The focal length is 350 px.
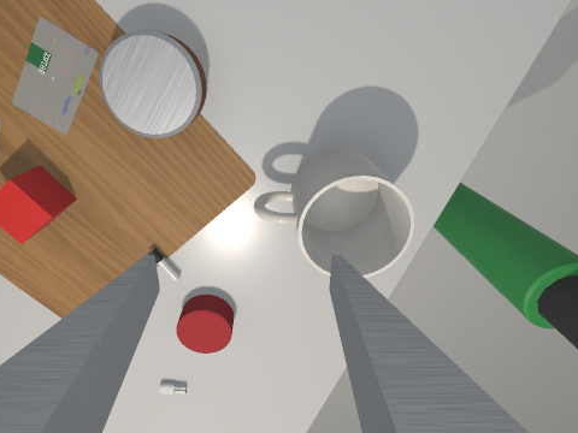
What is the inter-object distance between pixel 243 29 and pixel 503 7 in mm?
220

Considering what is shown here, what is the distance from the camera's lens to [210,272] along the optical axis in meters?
0.40

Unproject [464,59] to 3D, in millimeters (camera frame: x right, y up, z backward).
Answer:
(154, 139, -323)

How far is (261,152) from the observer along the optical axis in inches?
13.53

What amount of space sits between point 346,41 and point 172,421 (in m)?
0.53

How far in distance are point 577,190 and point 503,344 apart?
609mm

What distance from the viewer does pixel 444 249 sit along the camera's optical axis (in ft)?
3.87

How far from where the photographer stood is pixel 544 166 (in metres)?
1.08

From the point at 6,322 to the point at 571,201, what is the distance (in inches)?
55.96

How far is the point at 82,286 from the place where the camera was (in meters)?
0.39

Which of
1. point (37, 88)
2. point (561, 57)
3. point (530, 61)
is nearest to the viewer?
point (37, 88)

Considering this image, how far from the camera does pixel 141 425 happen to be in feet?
1.62

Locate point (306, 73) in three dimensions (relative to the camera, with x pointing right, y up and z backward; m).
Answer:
(0.014, 0.129, -0.318)

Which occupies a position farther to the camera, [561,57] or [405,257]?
[561,57]

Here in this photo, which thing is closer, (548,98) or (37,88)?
(37,88)

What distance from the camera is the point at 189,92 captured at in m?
0.28

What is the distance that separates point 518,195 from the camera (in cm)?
111.8
